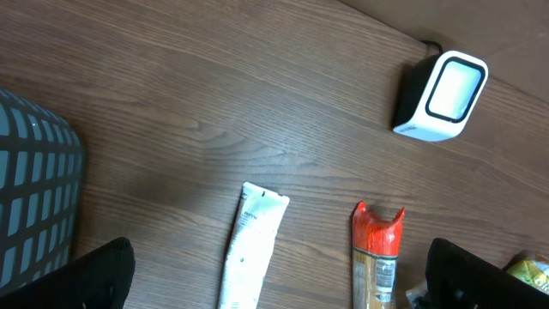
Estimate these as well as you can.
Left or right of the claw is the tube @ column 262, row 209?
left

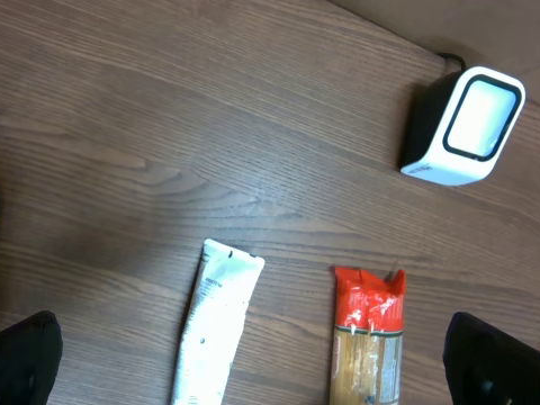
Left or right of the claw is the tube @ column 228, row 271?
left

